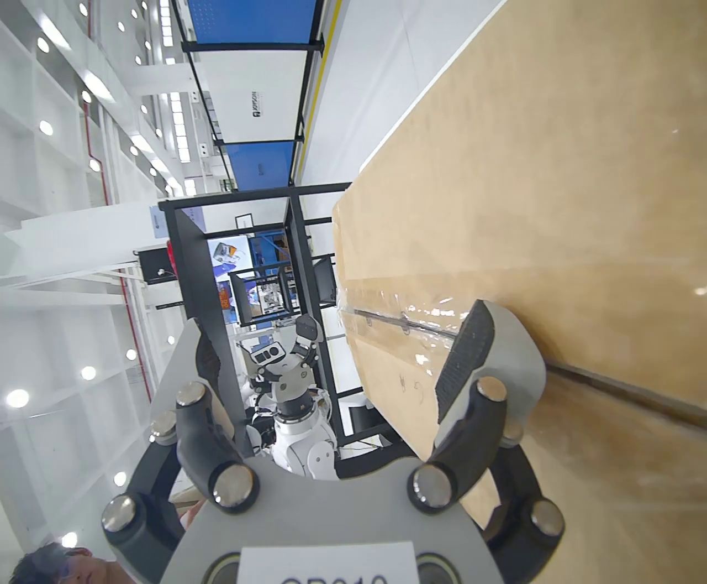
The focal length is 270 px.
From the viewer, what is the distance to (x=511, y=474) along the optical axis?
0.237 ft

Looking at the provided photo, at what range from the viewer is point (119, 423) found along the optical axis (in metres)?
4.151

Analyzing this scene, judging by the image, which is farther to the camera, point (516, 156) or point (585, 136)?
point (516, 156)

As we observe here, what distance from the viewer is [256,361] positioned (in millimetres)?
393

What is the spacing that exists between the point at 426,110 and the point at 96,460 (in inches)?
220.51

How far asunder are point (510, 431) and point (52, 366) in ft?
16.987

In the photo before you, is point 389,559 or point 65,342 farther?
point 65,342

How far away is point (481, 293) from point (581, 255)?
36mm

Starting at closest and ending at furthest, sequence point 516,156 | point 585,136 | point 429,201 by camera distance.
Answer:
point 585,136
point 516,156
point 429,201

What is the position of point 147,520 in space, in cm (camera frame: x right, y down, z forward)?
(-4.7, 5.4, 5.9)

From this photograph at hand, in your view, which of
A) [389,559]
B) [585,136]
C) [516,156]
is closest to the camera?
[389,559]

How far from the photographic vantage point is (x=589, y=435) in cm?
8.6

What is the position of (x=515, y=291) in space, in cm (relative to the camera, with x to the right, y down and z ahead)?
(5.7, 0.1, 9.2)

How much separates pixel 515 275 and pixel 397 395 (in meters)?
0.183

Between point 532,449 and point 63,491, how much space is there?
5.245 meters

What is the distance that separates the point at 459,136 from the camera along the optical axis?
0.114m

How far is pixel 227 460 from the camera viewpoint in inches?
2.43

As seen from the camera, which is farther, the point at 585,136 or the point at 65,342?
the point at 65,342

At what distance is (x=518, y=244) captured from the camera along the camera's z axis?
97 millimetres

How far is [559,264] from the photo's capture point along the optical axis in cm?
8.6

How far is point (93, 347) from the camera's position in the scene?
4.051 m

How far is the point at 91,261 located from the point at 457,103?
15.418 feet

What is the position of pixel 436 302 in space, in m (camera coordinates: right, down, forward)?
(0.045, 0.008, 0.139)
